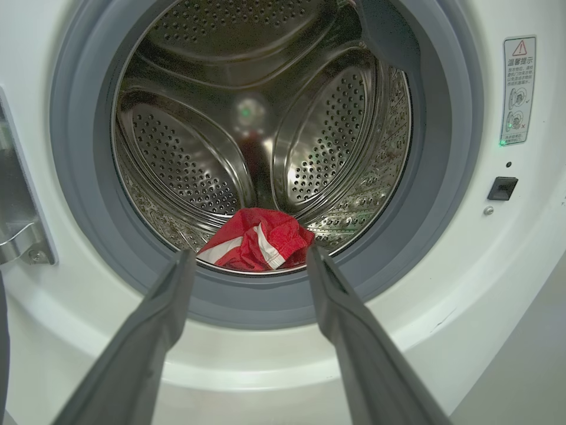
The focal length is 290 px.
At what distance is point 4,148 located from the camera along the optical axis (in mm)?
161

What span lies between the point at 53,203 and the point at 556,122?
1.227ft

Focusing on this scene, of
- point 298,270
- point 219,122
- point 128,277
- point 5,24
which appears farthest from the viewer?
point 219,122

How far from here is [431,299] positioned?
29.7 centimetres

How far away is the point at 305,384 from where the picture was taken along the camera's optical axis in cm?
31.8

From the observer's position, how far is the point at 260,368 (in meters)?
0.308

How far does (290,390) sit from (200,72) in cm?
43.9

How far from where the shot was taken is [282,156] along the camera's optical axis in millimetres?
511

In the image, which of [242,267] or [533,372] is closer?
[242,267]

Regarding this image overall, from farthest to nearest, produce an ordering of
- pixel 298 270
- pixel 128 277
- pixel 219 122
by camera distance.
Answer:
pixel 219 122, pixel 298 270, pixel 128 277

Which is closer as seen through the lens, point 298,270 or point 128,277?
point 128,277

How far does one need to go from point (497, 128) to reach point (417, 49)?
8.3 centimetres

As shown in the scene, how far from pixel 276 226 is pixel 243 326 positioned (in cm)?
12.4

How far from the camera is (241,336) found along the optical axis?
0.295m

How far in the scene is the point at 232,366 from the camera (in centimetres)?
30.3

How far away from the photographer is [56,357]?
0.245 metres

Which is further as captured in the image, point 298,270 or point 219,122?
point 219,122

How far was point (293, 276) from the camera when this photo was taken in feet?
1.012

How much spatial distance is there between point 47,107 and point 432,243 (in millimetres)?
309

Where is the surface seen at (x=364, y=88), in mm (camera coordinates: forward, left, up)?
(473, -130, 200)

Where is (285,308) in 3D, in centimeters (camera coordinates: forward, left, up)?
(28.1, -0.2, -9.2)

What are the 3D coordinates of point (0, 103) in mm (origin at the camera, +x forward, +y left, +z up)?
(152, 169, 65)

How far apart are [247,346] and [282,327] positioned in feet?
0.144
